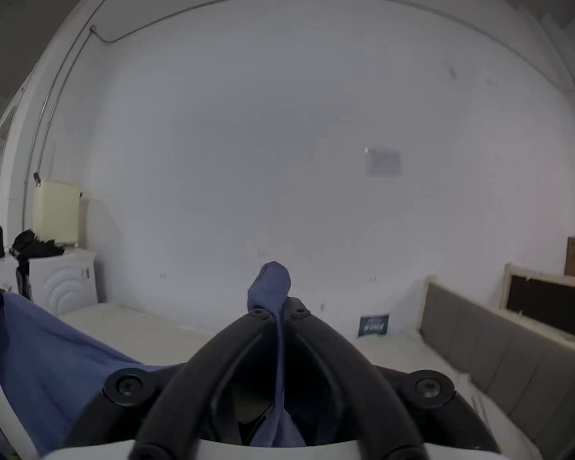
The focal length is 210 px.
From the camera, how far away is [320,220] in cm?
112.6

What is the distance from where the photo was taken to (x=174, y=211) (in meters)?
1.183

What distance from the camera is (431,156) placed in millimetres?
1063

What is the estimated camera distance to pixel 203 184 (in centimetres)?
116.4

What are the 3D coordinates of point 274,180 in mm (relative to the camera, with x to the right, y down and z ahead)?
(-70, -267, 1135)

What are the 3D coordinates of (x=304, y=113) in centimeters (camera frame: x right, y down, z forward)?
(10.3, -66.9, 110.8)

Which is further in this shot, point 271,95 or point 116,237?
point 116,237

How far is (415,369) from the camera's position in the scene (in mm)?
687

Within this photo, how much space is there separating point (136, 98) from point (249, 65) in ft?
3.196

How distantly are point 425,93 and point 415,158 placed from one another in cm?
51.8

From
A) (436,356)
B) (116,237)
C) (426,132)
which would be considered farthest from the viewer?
(116,237)

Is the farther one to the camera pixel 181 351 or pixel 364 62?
pixel 364 62

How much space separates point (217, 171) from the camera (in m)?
1.156

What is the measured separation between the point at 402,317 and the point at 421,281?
24.0 centimetres

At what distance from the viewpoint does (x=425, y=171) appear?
1.071 m

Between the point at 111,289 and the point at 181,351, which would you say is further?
the point at 111,289

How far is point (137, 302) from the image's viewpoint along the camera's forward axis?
4.016 feet

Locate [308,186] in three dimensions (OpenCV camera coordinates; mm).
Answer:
(115, -233, 1124)

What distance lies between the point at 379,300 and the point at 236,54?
1856 mm

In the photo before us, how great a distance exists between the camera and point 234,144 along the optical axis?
1.144 meters

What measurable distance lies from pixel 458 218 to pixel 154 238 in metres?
1.931

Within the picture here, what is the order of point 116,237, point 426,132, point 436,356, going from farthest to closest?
point 116,237, point 426,132, point 436,356

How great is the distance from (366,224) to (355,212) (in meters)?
0.092
